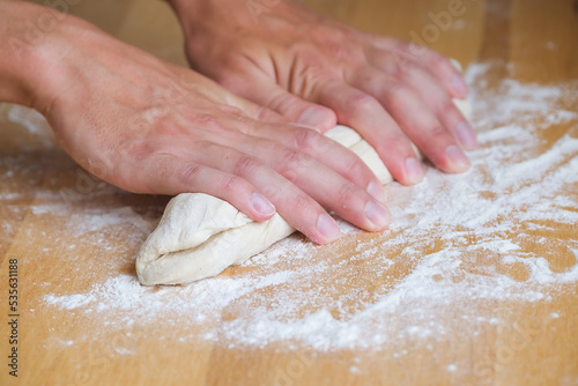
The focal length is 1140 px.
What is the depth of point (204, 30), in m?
0.725
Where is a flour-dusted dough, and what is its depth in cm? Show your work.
Location: (224, 228)
Opposite edges: (136, 272), (467, 105)
Apparent span = sqrt((467 - 136)^2 + (272 - 105)^2) = 371 px
Physical span: about 19.0 cm
Depth = focal length * physical span / apparent span = 1140 * 19.0 / 371 = 58.4 cm
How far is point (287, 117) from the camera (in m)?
0.672
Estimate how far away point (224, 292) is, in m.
0.586
